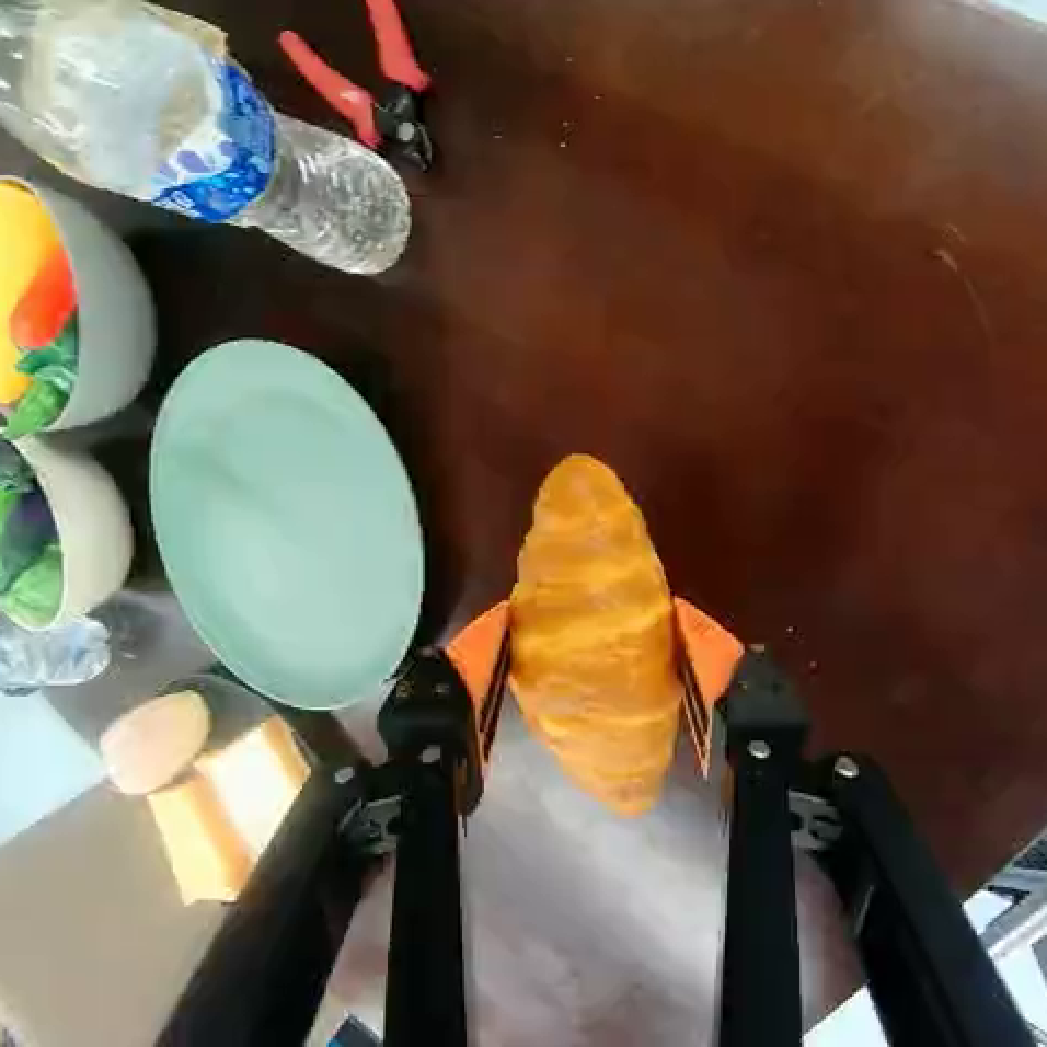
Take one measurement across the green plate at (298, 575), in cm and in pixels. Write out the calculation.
Physical size ≈ 25.1 cm
Edge pixels: (240, 341), (333, 711)
Size in the image = √((333 - 240)² + (711 - 341)²) = 382 px
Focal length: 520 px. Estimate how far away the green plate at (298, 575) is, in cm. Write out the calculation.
Depth = focal length · physical size / size in the image = 520 · 25.1 / 382 = 34.2 cm
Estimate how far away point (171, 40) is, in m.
0.169
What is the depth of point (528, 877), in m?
0.352
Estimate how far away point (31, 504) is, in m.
0.361
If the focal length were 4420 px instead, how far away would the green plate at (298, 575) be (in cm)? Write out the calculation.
Depth = focal length · physical size / size in the image = 4420 · 25.1 / 382 = 290.4 cm
